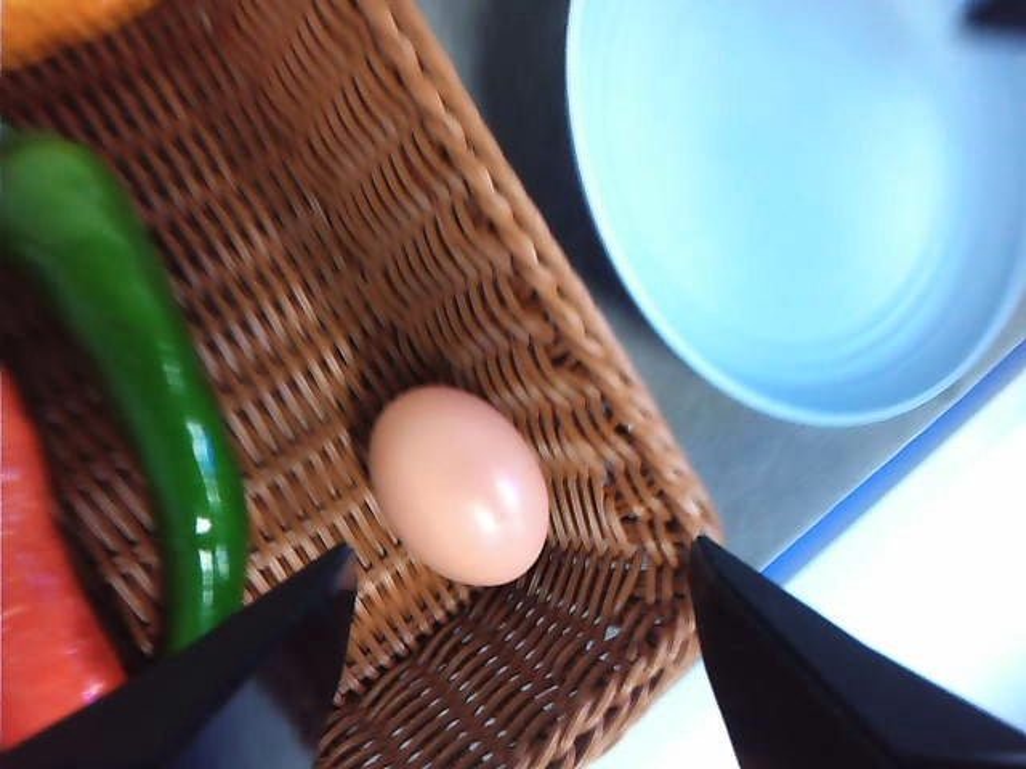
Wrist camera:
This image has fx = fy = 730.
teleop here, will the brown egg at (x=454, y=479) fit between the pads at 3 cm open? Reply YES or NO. NO.
